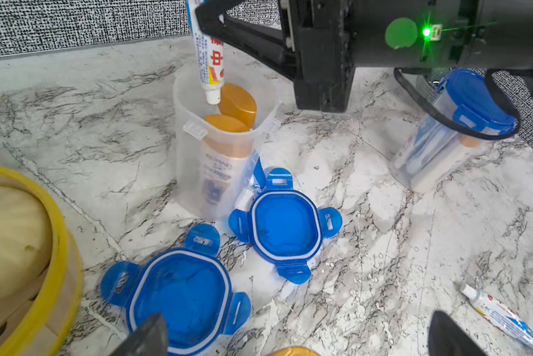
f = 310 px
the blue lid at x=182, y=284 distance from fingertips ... 21.6 cm.
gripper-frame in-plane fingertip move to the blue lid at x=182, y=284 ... Left by 9.6 cm, down by 13.9 cm.
